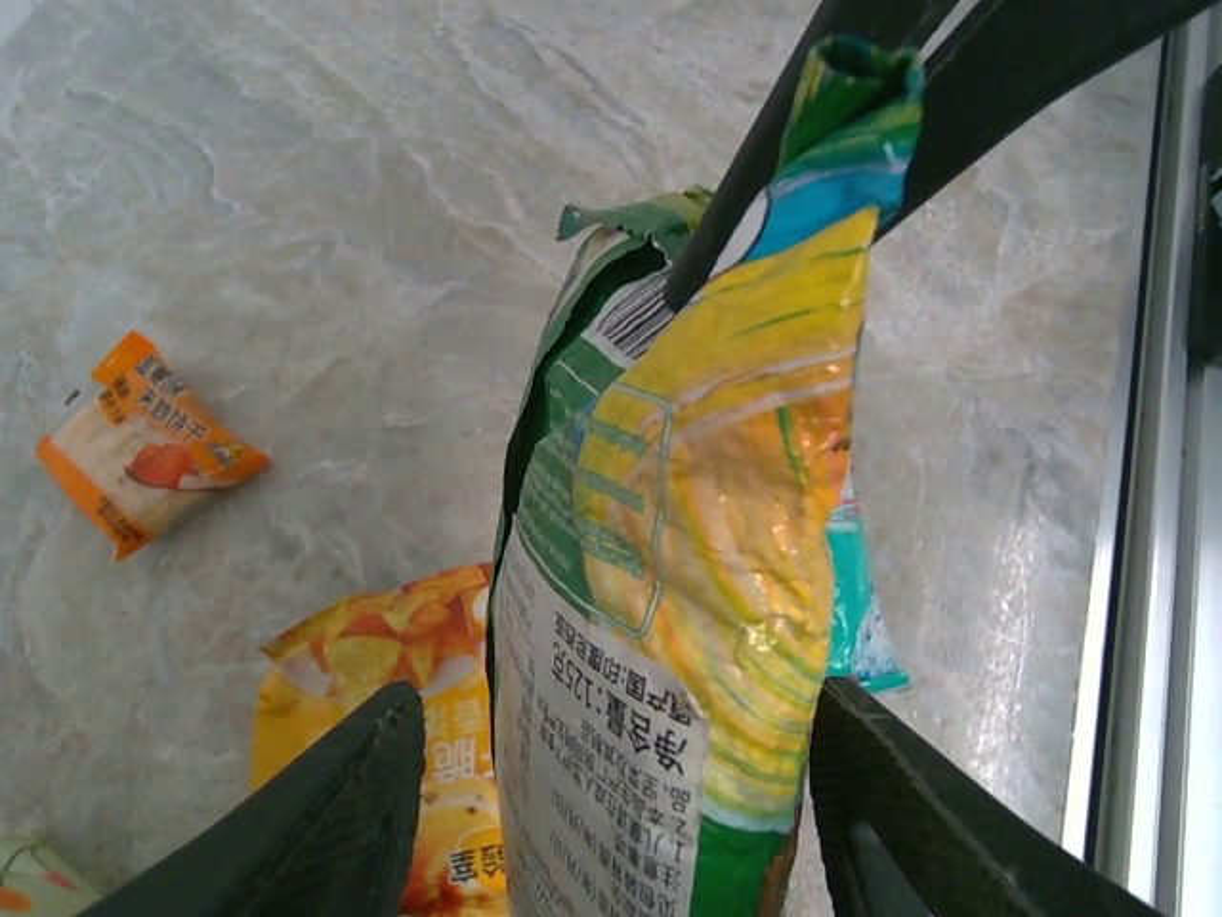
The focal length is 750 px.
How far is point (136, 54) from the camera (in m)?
0.481
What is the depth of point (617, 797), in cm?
6.7
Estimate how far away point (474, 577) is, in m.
0.317
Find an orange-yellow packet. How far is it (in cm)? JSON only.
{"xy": [142, 453], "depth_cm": 34.3}
